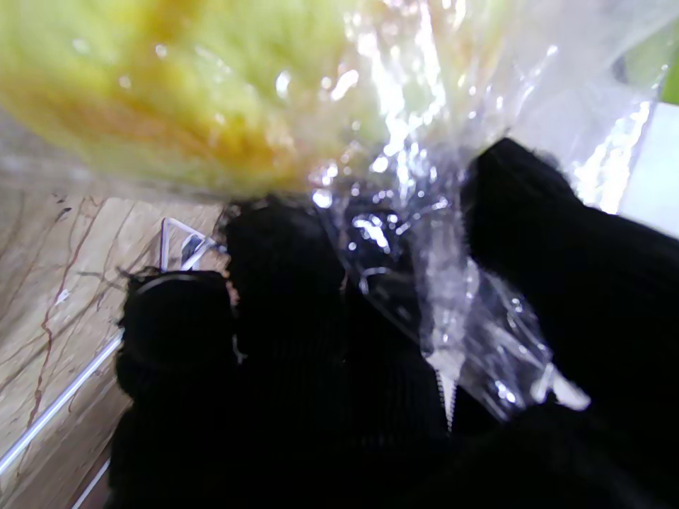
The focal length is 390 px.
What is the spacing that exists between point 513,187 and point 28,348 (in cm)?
22.2

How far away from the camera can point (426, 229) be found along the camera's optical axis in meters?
0.093

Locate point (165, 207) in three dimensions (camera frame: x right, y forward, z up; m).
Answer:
(-0.106, 0.241, 0.029)

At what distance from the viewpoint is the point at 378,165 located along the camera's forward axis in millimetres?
92

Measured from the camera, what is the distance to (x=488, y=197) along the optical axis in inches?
3.41

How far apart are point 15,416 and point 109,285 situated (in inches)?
3.19

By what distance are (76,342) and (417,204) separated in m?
0.230

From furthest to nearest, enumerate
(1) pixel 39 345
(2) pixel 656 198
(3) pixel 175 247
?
1. (2) pixel 656 198
2. (3) pixel 175 247
3. (1) pixel 39 345

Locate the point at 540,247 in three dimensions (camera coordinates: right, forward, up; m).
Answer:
(0.038, 0.070, 0.001)

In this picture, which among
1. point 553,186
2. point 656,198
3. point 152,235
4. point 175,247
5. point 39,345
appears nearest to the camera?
point 553,186

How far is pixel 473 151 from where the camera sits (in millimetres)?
94

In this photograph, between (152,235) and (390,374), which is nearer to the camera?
(390,374)

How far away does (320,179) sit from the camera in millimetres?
91

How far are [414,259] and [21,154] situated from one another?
0.417ft

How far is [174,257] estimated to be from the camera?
0.964ft

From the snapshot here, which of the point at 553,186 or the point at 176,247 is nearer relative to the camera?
the point at 553,186

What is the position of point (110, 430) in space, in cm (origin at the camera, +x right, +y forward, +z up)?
(-22.8, 39.6, -17.6)

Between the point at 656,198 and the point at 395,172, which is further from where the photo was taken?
the point at 656,198

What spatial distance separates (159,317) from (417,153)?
0.219 feet

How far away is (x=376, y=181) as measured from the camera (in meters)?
0.092

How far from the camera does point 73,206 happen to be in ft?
0.537

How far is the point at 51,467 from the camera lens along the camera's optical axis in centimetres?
30.2
